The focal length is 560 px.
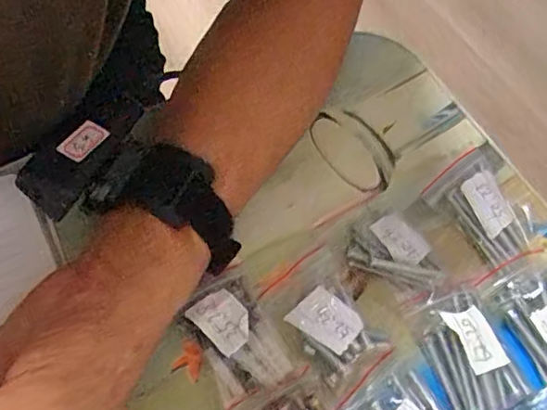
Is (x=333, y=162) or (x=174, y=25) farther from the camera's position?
(x=174, y=25)

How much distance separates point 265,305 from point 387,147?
126 millimetres

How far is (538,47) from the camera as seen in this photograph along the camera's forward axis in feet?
3.374

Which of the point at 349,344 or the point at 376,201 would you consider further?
the point at 376,201

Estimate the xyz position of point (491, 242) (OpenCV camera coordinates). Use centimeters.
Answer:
(11.7, 2.0, 30.0)

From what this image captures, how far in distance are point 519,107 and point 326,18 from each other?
857 mm

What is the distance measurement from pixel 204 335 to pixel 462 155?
0.593 feet

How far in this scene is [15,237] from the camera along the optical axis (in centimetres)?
29.7

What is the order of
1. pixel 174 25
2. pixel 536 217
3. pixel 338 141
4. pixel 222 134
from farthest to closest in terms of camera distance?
1. pixel 174 25
2. pixel 338 141
3. pixel 536 217
4. pixel 222 134

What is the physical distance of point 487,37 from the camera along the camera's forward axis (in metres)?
1.084

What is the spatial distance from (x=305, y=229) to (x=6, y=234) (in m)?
0.160

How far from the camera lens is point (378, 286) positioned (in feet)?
0.968

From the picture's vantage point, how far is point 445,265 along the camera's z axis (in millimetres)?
296

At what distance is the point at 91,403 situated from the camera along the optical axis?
0.700 ft

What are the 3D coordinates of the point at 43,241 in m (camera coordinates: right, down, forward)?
(-0.123, 0.020, 0.299)

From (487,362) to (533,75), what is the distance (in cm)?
90.7

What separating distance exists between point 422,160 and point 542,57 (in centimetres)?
83.7

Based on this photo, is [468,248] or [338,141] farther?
[338,141]

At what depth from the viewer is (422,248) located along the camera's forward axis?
30.0 cm

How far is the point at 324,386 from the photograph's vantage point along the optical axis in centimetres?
26.8

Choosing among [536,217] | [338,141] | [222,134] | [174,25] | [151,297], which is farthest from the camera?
[174,25]

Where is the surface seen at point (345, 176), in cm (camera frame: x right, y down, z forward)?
(4.2, -1.7, 33.0)

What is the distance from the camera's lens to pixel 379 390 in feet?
0.869
